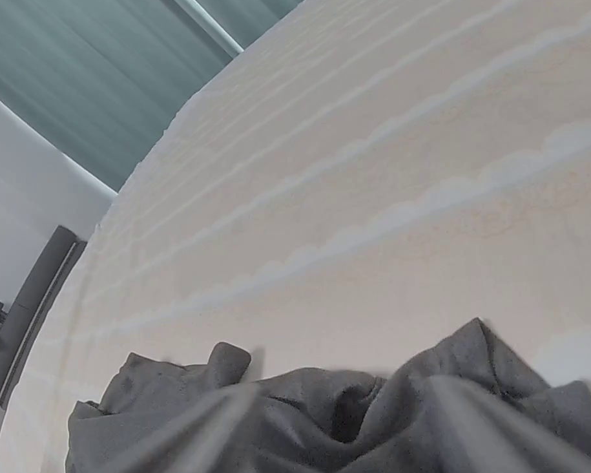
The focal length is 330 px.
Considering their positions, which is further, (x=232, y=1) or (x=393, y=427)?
(x=232, y=1)

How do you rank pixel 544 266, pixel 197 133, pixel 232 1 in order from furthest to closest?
pixel 232 1 > pixel 197 133 > pixel 544 266

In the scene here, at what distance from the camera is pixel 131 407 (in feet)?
0.47

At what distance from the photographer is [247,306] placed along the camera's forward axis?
7.71 inches

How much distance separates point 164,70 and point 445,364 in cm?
192.5

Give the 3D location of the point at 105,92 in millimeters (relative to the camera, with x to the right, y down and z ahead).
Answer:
(-1132, -816, 1740)

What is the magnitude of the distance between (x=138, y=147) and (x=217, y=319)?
2.18 metres

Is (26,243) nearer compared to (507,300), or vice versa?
(507,300)

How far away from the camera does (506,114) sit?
0.433ft

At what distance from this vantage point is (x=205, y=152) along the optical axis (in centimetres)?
50.5

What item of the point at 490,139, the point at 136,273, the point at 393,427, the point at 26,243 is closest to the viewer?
the point at 393,427

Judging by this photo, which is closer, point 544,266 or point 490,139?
point 544,266

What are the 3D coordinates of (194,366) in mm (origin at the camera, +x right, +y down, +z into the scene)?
(-63, 79, 198)

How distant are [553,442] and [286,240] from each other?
175 millimetres

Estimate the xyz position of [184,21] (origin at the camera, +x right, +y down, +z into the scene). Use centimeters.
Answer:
(-55.1, -100.1, 138.2)

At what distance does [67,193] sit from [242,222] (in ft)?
8.03

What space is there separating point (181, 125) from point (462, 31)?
3.110ft

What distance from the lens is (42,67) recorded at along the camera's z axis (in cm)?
162.0

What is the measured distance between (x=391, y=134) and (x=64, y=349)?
57.9cm

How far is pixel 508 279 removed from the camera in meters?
0.10

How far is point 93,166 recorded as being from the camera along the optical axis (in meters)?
2.24

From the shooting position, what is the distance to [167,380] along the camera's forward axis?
13.4 cm

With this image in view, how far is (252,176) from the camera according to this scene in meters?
0.30
